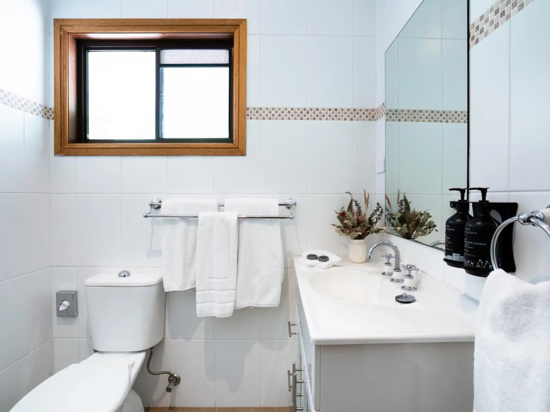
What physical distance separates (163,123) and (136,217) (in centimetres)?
56

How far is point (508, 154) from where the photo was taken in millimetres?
673

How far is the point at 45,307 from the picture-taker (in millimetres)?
1549

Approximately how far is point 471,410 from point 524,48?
0.84 metres

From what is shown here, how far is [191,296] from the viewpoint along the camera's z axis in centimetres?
156

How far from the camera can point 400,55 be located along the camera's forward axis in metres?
1.24

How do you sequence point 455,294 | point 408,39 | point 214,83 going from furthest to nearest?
point 214,83, point 408,39, point 455,294

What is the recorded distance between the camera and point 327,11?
1518 mm

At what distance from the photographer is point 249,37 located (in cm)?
153

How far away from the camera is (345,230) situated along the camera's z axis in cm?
141

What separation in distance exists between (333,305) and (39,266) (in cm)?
155

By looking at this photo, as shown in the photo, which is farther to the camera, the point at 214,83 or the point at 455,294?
the point at 214,83

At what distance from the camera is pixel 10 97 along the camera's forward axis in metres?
1.35

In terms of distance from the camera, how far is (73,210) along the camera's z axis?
158 centimetres

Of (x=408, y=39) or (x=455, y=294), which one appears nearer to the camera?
(x=455, y=294)

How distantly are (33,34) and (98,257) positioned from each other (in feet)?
3.85

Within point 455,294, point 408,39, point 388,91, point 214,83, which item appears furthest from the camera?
point 214,83

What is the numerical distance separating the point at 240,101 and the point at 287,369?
4.82 feet

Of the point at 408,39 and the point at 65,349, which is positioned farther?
the point at 65,349

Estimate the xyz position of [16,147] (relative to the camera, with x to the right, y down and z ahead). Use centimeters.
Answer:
(-122, -27, 138)

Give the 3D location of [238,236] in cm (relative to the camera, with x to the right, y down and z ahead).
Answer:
(-18, 15, 144)

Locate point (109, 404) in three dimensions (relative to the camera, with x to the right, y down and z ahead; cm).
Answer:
(-59, 71, 105)

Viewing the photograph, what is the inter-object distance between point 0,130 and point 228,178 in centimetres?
102
